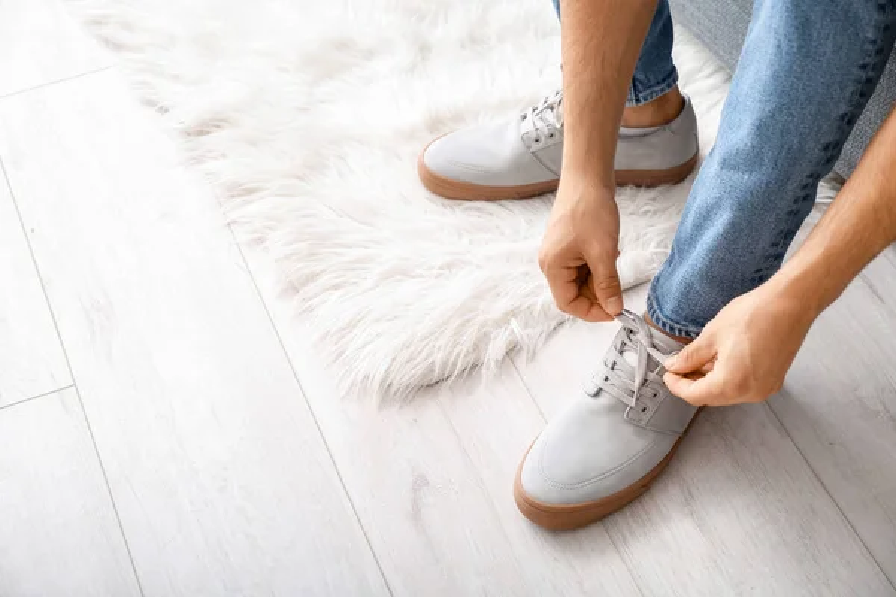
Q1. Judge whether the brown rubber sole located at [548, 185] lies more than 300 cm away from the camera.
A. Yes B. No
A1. B.

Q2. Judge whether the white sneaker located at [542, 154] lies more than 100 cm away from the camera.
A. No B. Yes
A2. B.

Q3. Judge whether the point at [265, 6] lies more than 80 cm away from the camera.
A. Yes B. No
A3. A.

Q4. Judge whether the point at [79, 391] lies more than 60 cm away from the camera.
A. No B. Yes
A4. B.

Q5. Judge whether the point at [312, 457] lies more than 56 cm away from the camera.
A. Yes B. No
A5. A.

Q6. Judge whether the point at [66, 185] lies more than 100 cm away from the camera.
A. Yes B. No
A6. A.

